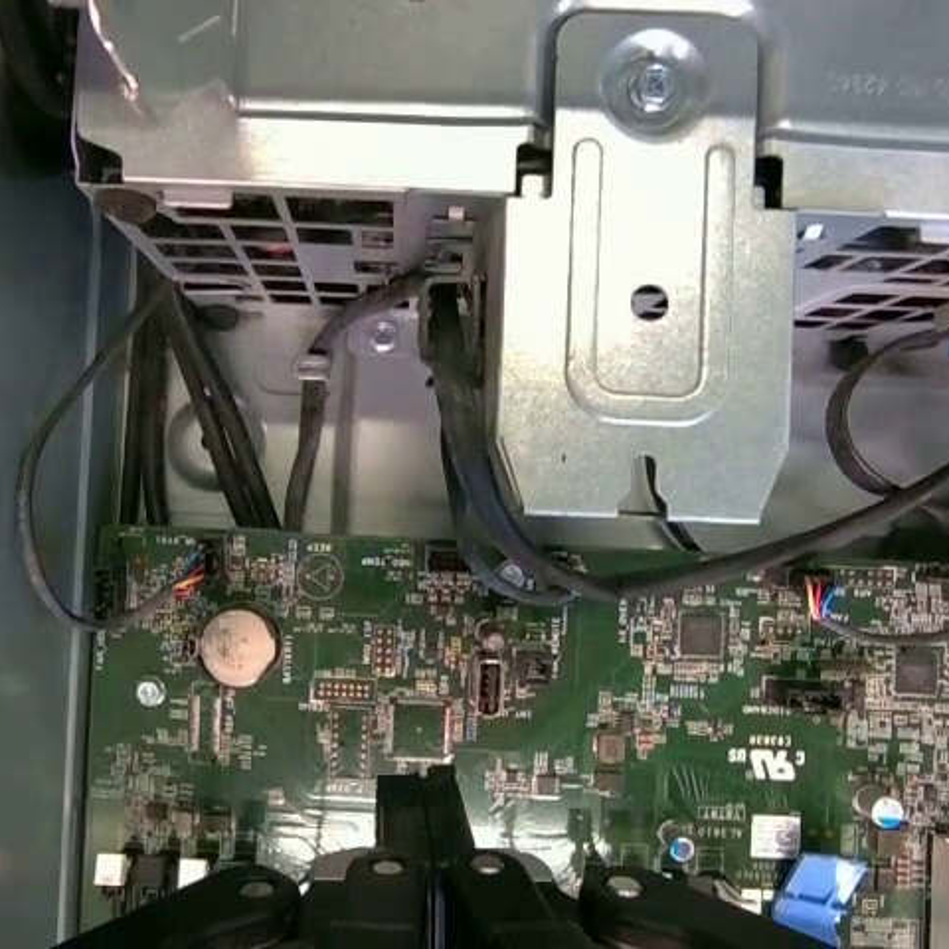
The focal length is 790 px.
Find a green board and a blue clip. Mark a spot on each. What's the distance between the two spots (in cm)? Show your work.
Green board: pixel (639, 730), depth ≈ 20.8 cm
Blue clip: pixel (815, 898), depth ≈ 20.3 cm
Gap in the image plane ≈ 6.2 cm
Depth gap = 20.8 − 20.3 = 0.5 cm
Distance = √(gap in the image plane² + depth gap²) = √(6.2² + 0.5²) = 6.2 cm
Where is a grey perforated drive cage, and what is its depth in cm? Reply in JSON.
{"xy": [675, 182], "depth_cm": 12.9}
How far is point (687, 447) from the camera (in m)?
0.128
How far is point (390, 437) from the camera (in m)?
0.225
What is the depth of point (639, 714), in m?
0.209
